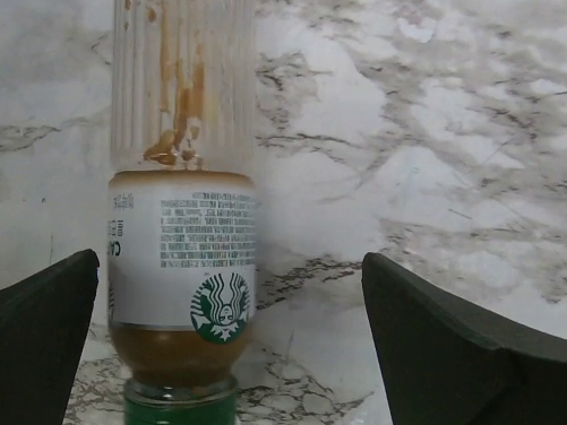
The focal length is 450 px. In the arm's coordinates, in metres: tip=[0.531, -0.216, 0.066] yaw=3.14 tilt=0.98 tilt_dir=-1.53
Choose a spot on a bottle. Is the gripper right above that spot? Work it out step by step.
Bottle: pixel (181, 254)
Where the gripper would land: (229, 262)
Error right in the image: about -0.014 m
Error up in the image: about 0.002 m
Image right, in the arm's axes = (cos(yaw), sin(yaw)) = (cos(3.14), sin(3.14)) = (-1.000, 0.002)
Image up, in the arm's axes = (-sin(yaw), cos(yaw)) = (-0.002, -1.000)
Move = error right * image right + error up * image up = -0.014 * (-1.000, 0.002) + 0.002 * (-0.002, -1.000) = (0.014, -0.002) m
Target = tip + move = (0.531, -0.216) + (0.014, -0.002) = (0.545, -0.218) m
Length of the move = sqrt(0.014^2 + (-0.002)^2) = 0.014 m
Lined up (within 0.02 m)? 0.014 < 0.02, so yes
